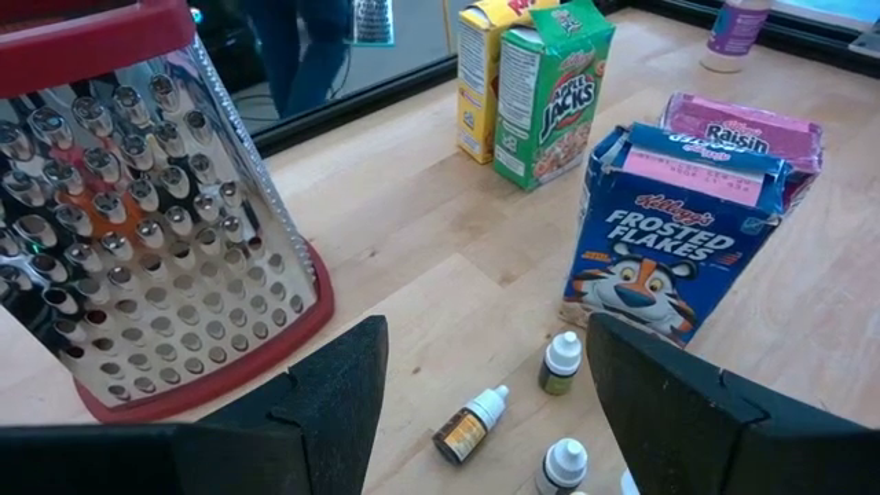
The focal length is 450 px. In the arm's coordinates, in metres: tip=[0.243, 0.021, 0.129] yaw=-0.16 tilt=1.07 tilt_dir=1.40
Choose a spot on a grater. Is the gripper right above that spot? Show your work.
Grater: pixel (167, 289)
Spot straight below the gripper: (460, 486)
Error right in the image ≈ -0.143 m
Error up in the image ≈ 0.068 m
Image right, in the arm's axes = (cos(yaw), sin(yaw)) = (cos(-0.16), sin(-0.16)) = (0.987, -0.159)
Image up, in the arm's axes = (-sin(yaw), cos(yaw)) = (0.159, 0.987)
Move = error right × image right + error up × image up = -0.143 × (0.987, -0.159) + 0.068 × (0.159, 0.987) = (-0.130, 0.090) m
Goal = tip + move = (0.243, 0.021) + (-0.130, 0.090) = (0.113, 0.111) m
Length of the move = √((-0.130)² + 0.090²) = 0.158 m
Lined up (within 0.02 m)? 0.158 ≥ 0.02, so no
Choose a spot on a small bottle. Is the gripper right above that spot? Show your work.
Small bottle: pixel (469, 425)
Spot straight below the gripper: (460, 486)
Error right in the image ≈ 0.004 m
Error up in the image ≈ 0.024 m
Image right, in the arm's axes = (cos(yaw), sin(yaw)) = (cos(-0.16), sin(-0.16)) = (0.987, -0.159)
Image up, in the arm's axes = (-sin(yaw), cos(yaw)) = (0.159, 0.987)
Move = error right × image right + error up × image up = 0.004 × (0.987, -0.159) + 0.024 × (0.159, 0.987) = (0.008, 0.023) m
Goal = tip + move = (0.243, 0.021) + (0.008, 0.023) = (0.251, 0.044) m
Length of the move = √(0.008² + 0.023²) = 0.024 m
Lined up (within 0.02 m)? 0.024 ≥ 0.02, so no
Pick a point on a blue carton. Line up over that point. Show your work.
Blue carton: pixel (682, 211)
Spot straight below the gripper: (460, 486)
Error right in the image ≈ 0.094 m
Error up in the image ≈ 0.082 m
Image right, in the arm's axes = (cos(yaw), sin(yaw)) = (cos(-0.16), sin(-0.16)) = (0.987, -0.159)
Image up, in the arm's axes = (-sin(yaw), cos(yaw)) = (0.159, 0.987)
Move = error right × image right + error up × image up = 0.094 × (0.987, -0.159) + 0.082 × (0.159, 0.987) = (0.106, 0.066) m
Goal = tip + move = (0.243, 0.021) + (0.106, 0.066) = (0.349, 0.087) m
Length of the move = √(0.106² + 0.066²) = 0.125 m
Lined up before moving (within 0.02 m)? 0.125 ≥ 0.02, so no
